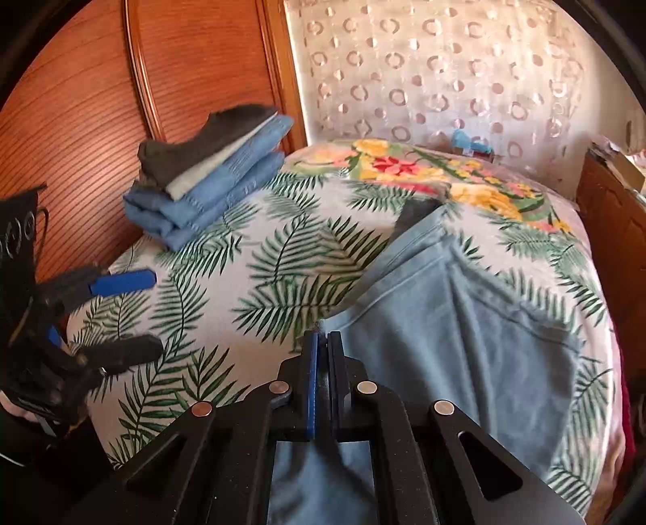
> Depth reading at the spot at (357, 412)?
7.4 centimetres
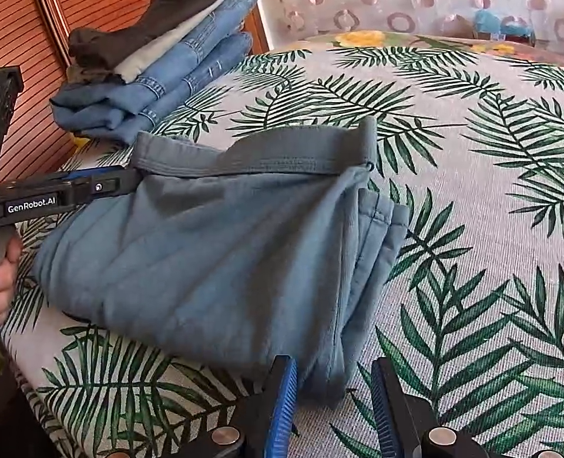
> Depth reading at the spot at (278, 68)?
43.5 centimetres
